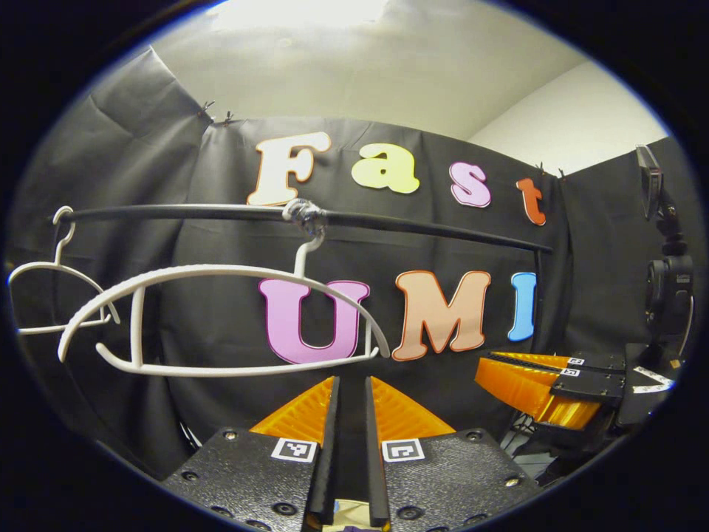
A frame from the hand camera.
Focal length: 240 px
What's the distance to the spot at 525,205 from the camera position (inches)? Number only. 33.6
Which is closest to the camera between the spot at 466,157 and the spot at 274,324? spot at 274,324
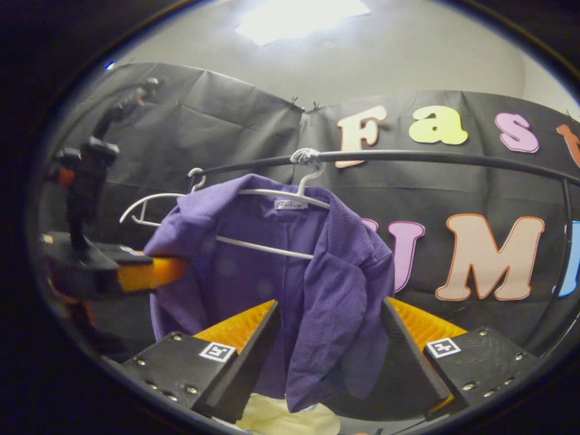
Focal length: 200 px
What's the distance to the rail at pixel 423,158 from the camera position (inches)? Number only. 7.9
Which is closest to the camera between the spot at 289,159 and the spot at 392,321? spot at 392,321
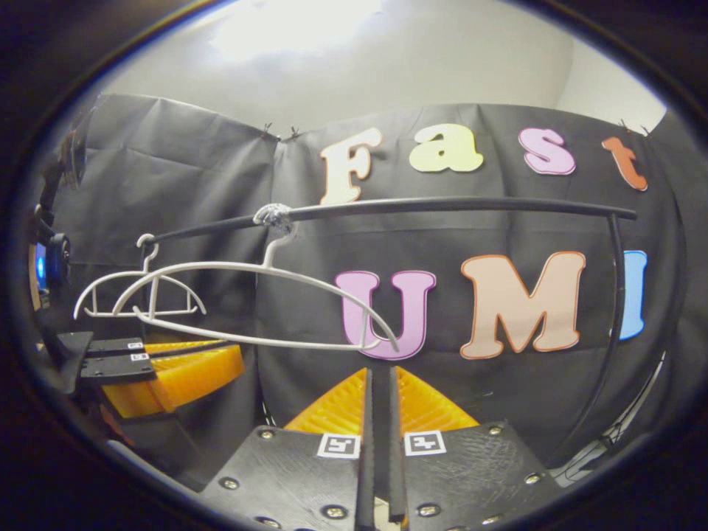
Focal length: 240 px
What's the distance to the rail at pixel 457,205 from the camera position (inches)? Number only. 9.2
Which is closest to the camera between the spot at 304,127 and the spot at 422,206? spot at 422,206
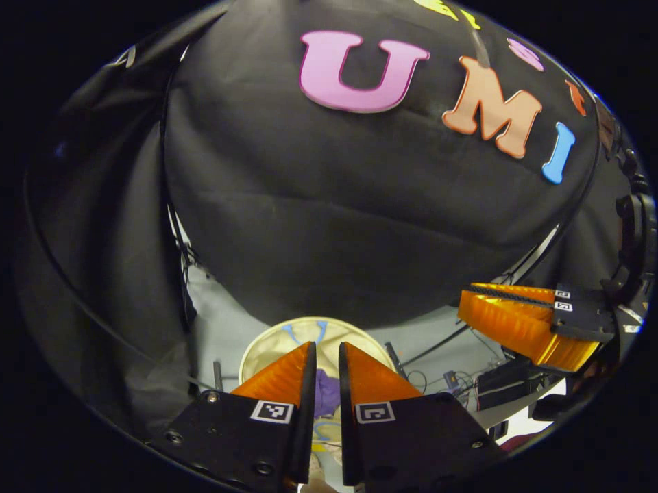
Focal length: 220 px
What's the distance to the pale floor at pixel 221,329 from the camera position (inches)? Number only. 29.0
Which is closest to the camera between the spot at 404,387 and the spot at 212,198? spot at 404,387
